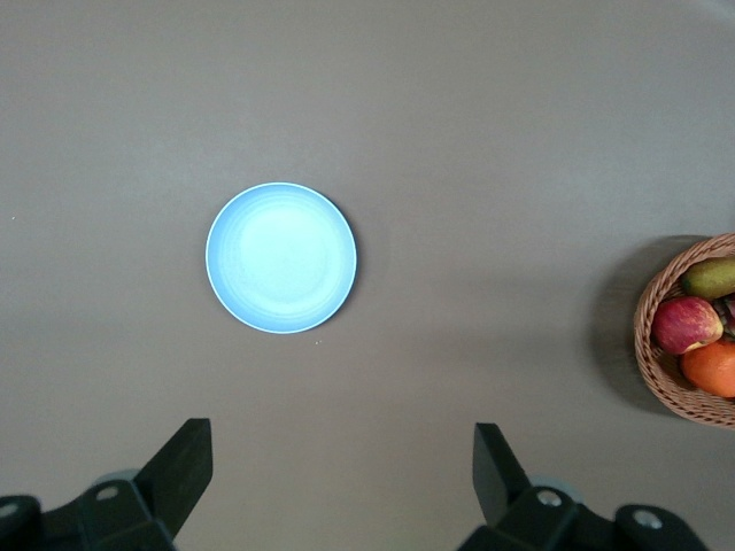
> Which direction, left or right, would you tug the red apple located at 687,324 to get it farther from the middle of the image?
Right.
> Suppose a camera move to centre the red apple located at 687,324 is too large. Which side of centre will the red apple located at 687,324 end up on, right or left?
Left.
